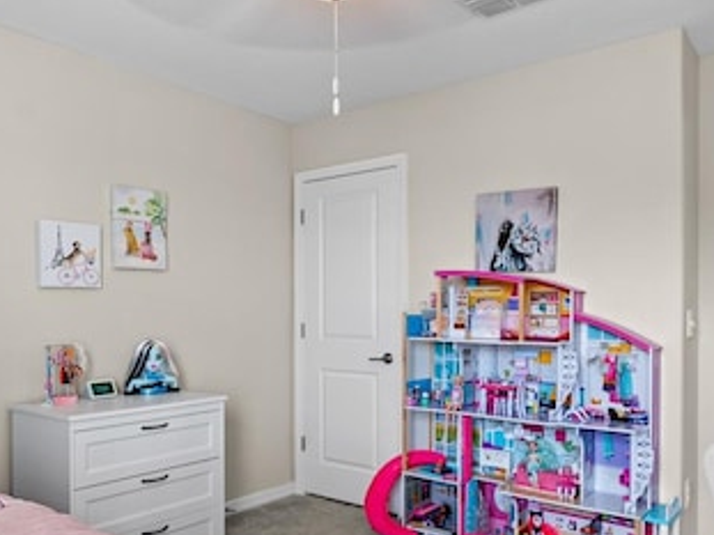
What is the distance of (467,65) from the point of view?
362 centimetres

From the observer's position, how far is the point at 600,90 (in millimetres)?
3417

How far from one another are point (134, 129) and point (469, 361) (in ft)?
7.39

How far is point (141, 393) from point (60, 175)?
46.2 inches

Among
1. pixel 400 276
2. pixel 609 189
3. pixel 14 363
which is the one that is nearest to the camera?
pixel 14 363

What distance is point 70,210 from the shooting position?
124 inches

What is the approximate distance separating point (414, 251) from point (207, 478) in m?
1.81

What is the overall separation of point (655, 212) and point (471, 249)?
0.94 m

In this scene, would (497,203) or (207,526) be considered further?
(497,203)

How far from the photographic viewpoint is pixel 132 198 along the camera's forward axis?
3.46 metres

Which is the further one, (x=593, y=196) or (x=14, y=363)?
(x=593, y=196)

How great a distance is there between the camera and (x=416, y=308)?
3939mm

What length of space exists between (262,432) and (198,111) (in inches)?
81.1

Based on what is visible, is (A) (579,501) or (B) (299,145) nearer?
(A) (579,501)

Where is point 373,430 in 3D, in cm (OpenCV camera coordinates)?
(9, 105, 408)

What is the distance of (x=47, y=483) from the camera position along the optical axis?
2.60m

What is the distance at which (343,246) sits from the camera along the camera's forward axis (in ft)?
14.0

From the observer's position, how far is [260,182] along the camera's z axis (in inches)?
169

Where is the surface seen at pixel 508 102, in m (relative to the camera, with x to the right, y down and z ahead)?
(0.80, -0.88, 3.70)

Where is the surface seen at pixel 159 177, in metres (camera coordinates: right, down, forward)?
(-1.13, -0.50, 3.63)

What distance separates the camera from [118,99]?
344 cm

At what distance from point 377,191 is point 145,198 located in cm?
145

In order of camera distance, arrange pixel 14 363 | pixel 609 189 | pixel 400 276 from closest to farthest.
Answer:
pixel 14 363 < pixel 609 189 < pixel 400 276
